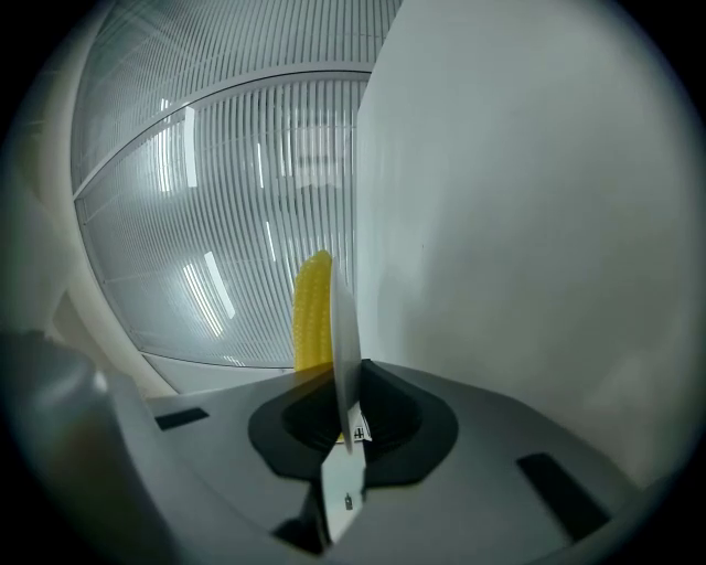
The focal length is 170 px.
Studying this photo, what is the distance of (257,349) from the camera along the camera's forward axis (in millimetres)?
644

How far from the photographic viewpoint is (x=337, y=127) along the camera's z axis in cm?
33.2

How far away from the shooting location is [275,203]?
0.40m

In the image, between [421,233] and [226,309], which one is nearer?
[421,233]

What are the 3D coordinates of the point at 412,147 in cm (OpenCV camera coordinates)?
(4.4, -10.2, 10.5)

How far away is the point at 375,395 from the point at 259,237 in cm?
49.5

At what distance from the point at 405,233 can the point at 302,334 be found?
0.12m

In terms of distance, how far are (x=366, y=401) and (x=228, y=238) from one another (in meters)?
0.55

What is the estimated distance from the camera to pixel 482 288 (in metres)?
0.06

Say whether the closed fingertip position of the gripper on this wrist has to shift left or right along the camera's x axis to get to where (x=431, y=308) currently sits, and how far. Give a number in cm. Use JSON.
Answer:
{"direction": "right", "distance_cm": 6.1}

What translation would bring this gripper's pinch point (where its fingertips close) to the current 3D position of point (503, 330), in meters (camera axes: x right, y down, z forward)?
(0.067, -0.033, -0.054)

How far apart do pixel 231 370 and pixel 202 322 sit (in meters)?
0.32

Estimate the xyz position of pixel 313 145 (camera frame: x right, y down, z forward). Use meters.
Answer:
(-0.104, -0.340, 0.347)

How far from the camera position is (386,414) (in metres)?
0.08

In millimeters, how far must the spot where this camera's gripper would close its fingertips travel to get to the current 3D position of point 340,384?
23

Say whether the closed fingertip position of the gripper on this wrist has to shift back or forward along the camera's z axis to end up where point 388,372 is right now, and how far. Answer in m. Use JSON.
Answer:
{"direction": "back", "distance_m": 0.022}

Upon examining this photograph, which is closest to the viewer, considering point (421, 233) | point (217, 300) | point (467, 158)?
point (467, 158)

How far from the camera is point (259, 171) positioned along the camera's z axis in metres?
0.36

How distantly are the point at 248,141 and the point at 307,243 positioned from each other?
32.5 centimetres

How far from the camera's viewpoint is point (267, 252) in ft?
1.52

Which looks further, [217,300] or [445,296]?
[217,300]

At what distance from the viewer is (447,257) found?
8.8 cm

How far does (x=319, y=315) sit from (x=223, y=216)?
49.7 cm

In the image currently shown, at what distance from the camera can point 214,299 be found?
0.51 metres

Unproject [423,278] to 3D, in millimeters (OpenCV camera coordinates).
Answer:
(51, -1, 121)

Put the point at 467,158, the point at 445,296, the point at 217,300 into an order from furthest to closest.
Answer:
the point at 217,300 > the point at 445,296 > the point at 467,158

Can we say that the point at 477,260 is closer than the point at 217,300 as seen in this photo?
Yes
